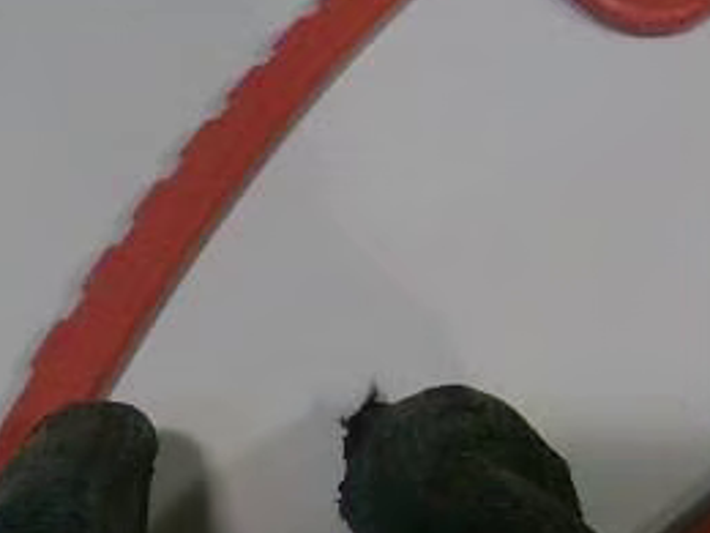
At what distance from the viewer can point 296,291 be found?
11.7 cm

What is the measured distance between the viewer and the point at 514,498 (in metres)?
0.081

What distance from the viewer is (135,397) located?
0.357 ft

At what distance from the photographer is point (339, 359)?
11.4 centimetres

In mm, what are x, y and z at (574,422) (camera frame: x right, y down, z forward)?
(21, 16, 113)

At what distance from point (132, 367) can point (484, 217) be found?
0.139 ft

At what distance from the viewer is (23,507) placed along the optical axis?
7.4 centimetres

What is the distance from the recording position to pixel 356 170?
12.6 centimetres

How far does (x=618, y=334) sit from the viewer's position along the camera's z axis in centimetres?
12.0

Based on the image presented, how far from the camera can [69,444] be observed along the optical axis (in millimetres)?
88

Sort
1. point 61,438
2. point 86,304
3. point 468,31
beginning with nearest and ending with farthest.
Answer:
point 61,438, point 86,304, point 468,31

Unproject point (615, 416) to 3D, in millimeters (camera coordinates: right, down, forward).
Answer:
(25, 15, 114)

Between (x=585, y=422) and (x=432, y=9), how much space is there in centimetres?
5.5

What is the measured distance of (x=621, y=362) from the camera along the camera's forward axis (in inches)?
4.65

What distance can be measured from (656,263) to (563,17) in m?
0.036

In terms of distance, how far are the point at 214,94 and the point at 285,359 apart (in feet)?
0.108

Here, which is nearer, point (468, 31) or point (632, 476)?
point (632, 476)

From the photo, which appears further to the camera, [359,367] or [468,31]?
[468,31]

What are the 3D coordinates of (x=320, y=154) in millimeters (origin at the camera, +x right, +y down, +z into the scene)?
(-4, -13, 126)

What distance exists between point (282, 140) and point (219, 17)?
0.058 ft

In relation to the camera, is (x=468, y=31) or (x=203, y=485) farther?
(x=468, y=31)

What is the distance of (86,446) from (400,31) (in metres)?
0.071

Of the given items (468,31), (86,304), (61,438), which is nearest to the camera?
(61,438)
